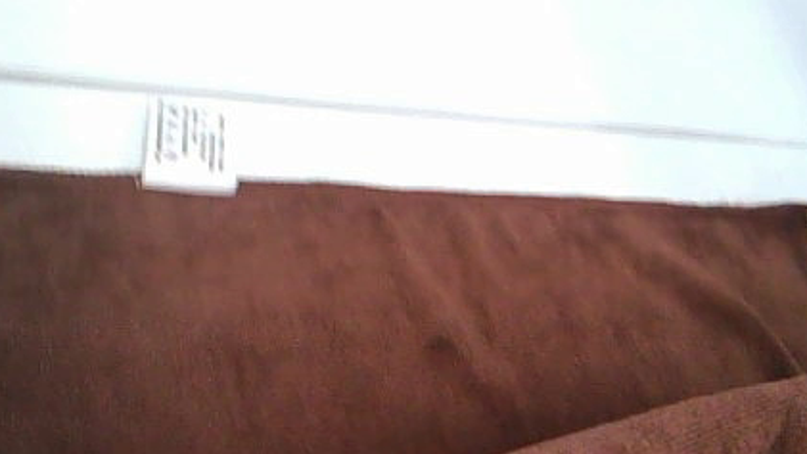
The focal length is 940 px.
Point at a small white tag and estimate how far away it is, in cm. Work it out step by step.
Pixel: (186, 129)
Edges: (147, 141), (227, 148)
Apparent size = sqrt((227 - 147)^2 + (148 - 141)^2) = 80 px
Actual size: about 2.4 cm
Depth = focal length * actual size / apparent size = 940 * 2.4 / 80 = 28.2 cm
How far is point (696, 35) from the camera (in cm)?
42.9
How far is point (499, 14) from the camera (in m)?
0.37
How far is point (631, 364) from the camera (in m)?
0.33
